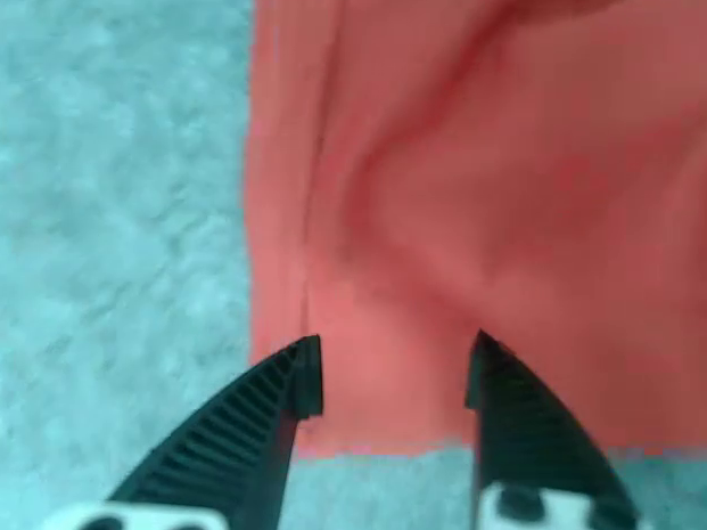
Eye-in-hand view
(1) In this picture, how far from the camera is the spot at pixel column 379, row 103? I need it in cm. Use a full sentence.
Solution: The estimated depth of the spot at pixel column 379, row 103 from the camera is 15.2 cm.
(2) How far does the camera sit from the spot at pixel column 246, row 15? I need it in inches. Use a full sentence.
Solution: In camera coordinates, the spot at pixel column 246, row 15 has a depth of 5.8 in.
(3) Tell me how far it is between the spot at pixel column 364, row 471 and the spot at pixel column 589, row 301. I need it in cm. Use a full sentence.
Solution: distance from the spot at pixel column 364, row 471 to the spot at pixel column 589, row 301 is roughly 9.5 cm
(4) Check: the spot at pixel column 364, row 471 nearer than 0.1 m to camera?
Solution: no
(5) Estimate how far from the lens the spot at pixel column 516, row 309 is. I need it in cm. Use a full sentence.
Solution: Looking through the camera, the spot at pixel column 516, row 309 is about 16.5 cm away.
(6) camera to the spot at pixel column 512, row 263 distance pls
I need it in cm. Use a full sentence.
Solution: Relative to the camera, the spot at pixel column 512, row 263 sits at a depth of 16.1 cm.
